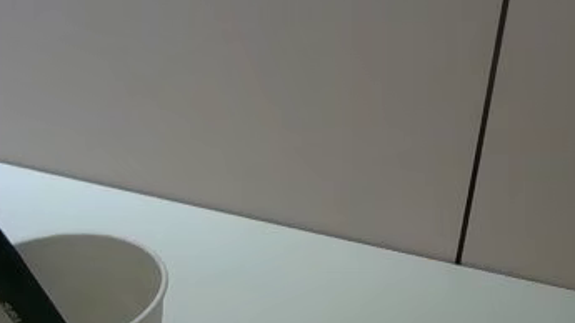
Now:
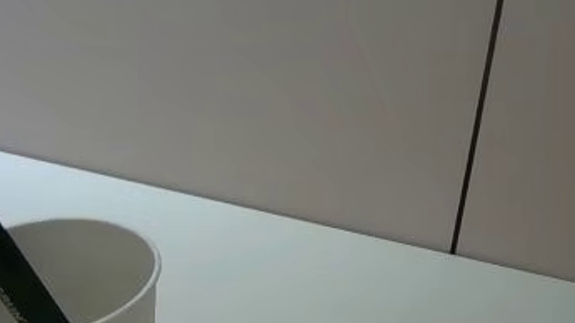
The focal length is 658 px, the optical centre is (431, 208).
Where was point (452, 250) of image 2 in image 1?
[457, 260]
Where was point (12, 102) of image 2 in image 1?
[19, 116]
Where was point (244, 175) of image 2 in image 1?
[249, 187]
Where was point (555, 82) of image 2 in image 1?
[559, 92]
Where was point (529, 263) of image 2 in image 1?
[534, 273]
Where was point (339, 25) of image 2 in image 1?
[343, 37]
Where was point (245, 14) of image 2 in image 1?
[250, 27]
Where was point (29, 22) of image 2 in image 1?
[36, 37]
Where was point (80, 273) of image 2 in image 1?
[87, 288]
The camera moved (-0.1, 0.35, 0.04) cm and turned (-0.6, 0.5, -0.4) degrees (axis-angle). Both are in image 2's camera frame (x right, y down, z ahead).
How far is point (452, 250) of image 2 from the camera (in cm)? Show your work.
Same point in image 1: (457, 260)
Lens distortion: small
Corrected for the turn = (457, 260) rotated by (0.6, -0.5, 0.4) degrees = (451, 253)
Disparity in y = 253 − 250 = 3 px, too small to triangulate
Depth ≈ 61.0 cm
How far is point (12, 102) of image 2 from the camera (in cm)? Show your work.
Same point in image 1: (19, 116)
Lens distortion: small
Corrected for the turn = (19, 116) rotated by (0.6, -0.5, 0.4) degrees = (11, 106)
Disparity in y = 106 − 102 = 4 px, too small to triangulate
Depth ≈ 61.0 cm
